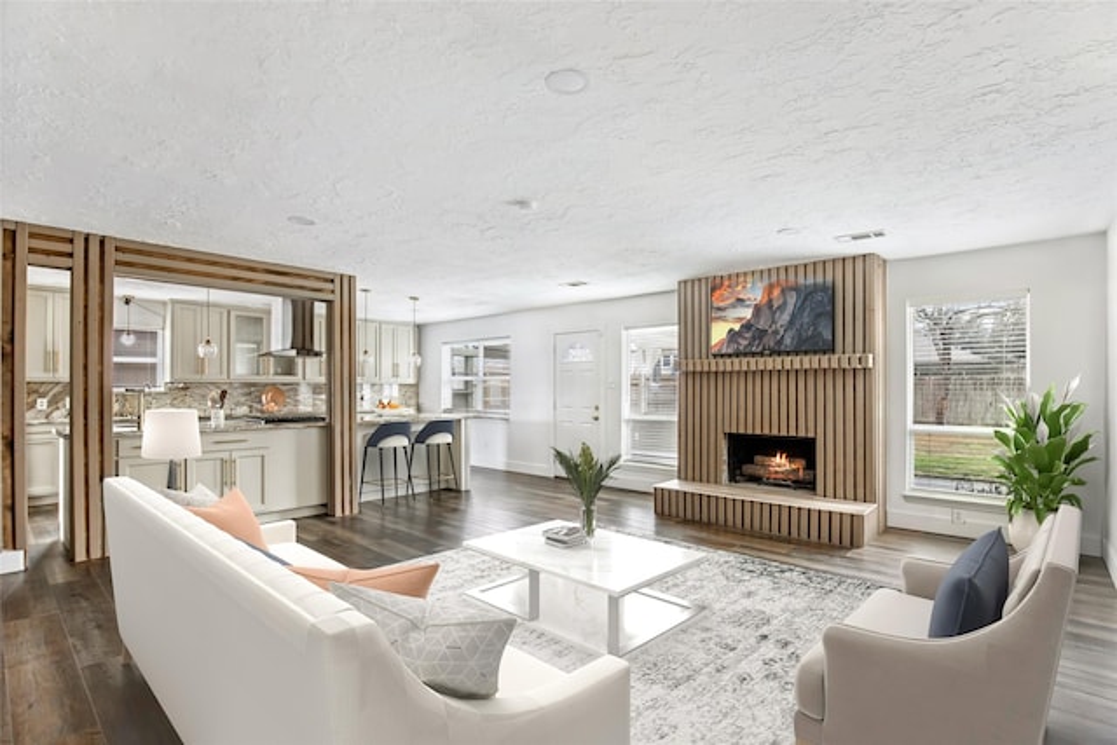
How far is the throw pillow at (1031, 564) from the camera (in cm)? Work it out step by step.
Opposite edges: (1053, 514), (1002, 616)
True span ≈ 34.9 cm
Span in pixels = √((1053 - 1002)² + (616 - 514)²) = 114 px
Focal length ≈ 580 px
Distance = focal length · true span / span in pixels = 580 · 34.9 / 114 = 177.6 cm
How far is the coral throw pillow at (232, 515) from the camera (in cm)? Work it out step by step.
Opposite edges: (192, 506), (265, 548)
True span ≈ 36.5 cm
Span in pixels = √((265 - 192)² + (548 - 506)²) = 84 px
Distance = focal length · true span / span in pixels = 580 · 36.5 / 84 = 252.0 cm
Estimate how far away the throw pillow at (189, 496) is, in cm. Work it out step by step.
Opposite edges: (159, 490), (218, 499)
True span ≈ 27.9 cm
Span in pixels = √((218 - 159)² + (499 - 490)²) = 60 px
Distance = focal length · true span / span in pixels = 580 · 27.9 / 60 = 269.7 cm
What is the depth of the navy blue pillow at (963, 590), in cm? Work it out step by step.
Opposite edges: (989, 530), (960, 635)
True span ≈ 34.4 cm
Span in pixels = √((989 - 960)² + (635 - 530)²) = 109 px
Distance = focal length · true span / span in pixels = 580 · 34.4 / 109 = 183.0 cm
